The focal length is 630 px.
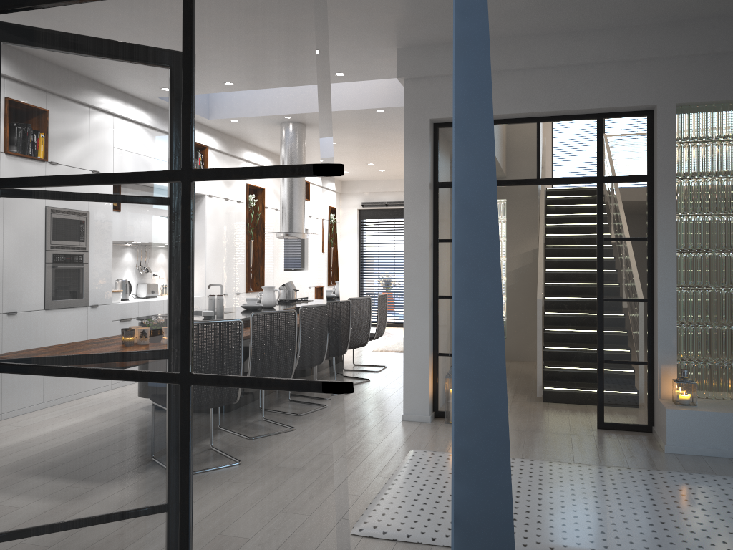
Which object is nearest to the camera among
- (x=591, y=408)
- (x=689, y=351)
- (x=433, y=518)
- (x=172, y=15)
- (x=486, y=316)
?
(x=486, y=316)

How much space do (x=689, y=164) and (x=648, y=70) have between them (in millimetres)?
836

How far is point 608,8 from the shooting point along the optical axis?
15.8 feet

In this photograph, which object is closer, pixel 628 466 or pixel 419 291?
pixel 628 466

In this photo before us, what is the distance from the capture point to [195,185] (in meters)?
1.60

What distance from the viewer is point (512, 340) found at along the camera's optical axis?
30.8ft

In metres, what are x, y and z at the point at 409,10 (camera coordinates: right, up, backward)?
(0.33, 1.90, -4.87)

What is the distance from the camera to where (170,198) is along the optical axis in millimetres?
1619

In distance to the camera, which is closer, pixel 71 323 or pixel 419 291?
pixel 71 323

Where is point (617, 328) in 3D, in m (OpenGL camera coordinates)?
(2.13, -0.59, -5.39)

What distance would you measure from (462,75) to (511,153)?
169 inches

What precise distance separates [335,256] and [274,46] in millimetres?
534

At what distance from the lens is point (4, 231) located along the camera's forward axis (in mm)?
1767

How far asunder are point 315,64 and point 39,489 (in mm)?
1349

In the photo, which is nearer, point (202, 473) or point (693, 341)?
point (202, 473)

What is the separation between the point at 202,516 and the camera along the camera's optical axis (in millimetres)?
1582

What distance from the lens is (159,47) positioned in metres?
1.63

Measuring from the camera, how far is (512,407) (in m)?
6.26

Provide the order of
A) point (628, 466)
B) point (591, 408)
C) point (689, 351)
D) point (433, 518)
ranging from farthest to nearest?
point (591, 408) > point (689, 351) > point (628, 466) > point (433, 518)

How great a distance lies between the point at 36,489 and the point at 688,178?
5087 mm

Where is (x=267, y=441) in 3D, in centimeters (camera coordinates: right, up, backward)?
(-24, -44, -154)

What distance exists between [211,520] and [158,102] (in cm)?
106

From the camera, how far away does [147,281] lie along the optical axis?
5.36ft
